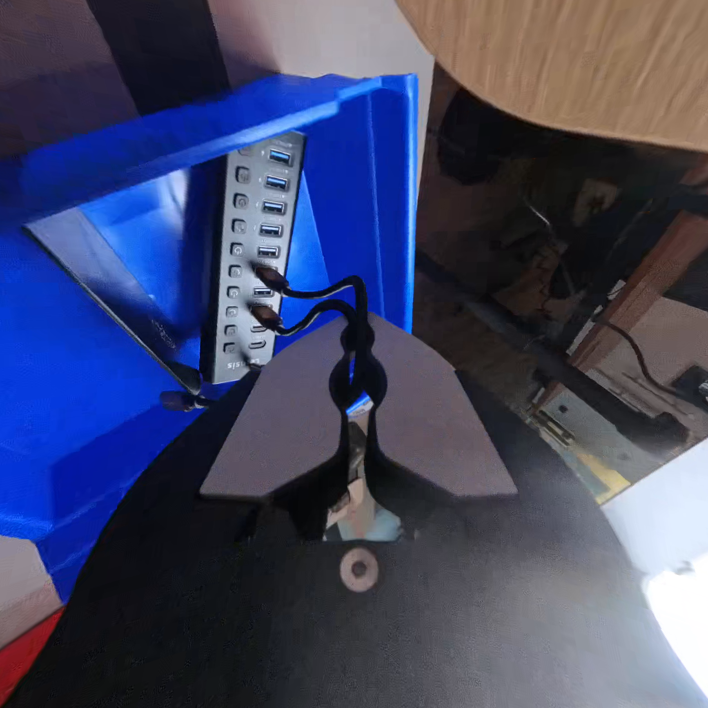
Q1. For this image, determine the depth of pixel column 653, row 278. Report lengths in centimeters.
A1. 121.3 centimeters or so.

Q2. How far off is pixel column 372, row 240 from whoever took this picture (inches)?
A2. Approximately 8.1 inches.

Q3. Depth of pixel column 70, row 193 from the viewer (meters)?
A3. Maybe 0.087 meters.

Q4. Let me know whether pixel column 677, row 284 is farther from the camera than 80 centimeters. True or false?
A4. True.

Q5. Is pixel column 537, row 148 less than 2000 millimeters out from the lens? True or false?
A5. True.

